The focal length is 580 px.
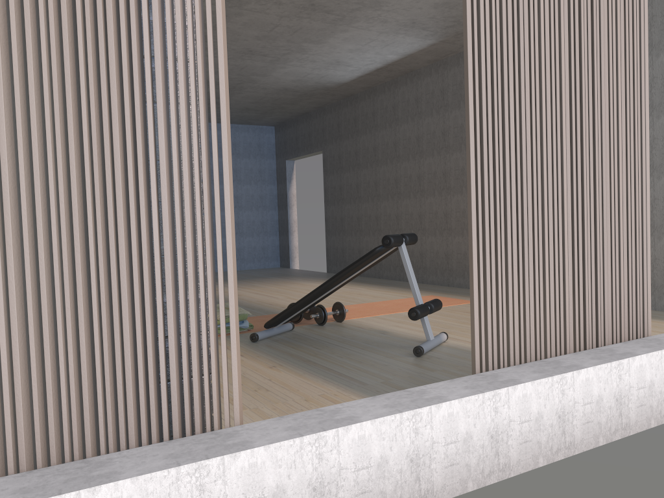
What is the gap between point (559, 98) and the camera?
2.37 meters

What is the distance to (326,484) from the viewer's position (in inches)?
62.7

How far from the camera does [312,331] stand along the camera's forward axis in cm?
448

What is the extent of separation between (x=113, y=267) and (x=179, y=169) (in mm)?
327

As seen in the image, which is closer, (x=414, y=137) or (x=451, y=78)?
(x=451, y=78)

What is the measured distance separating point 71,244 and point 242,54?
547cm

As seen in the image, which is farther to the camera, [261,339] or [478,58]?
[261,339]

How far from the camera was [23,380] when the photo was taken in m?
1.41

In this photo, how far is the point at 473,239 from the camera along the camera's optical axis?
2127mm

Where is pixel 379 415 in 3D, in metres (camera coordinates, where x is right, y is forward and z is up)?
(0.14, 1.70, -0.49)

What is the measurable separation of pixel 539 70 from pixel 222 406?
201 cm

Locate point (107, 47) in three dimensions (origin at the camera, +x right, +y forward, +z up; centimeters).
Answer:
(-59, 152, 53)

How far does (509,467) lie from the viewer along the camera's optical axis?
1.95 m

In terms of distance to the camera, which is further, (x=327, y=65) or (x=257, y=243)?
(x=257, y=243)

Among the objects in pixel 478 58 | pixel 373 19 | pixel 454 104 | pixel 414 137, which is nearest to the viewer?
pixel 478 58

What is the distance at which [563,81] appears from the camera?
2349 millimetres

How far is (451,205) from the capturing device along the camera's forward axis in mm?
6964

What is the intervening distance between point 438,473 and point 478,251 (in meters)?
0.81

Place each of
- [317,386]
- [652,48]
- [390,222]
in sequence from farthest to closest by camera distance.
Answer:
[390,222] → [652,48] → [317,386]

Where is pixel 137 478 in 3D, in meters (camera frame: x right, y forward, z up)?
(-0.45, 1.34, -0.54)

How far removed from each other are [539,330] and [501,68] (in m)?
1.04

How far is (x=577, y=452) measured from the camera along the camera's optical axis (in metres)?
2.12

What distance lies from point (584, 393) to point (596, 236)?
0.71 meters
